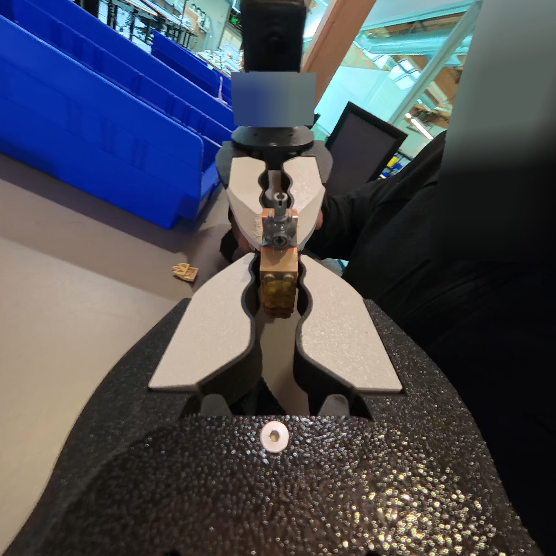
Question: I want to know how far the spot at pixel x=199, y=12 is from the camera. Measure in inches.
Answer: 173.2 inches

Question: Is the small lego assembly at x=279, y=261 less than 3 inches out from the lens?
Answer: No

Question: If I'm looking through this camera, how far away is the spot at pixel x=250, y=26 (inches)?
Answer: 6.1 inches

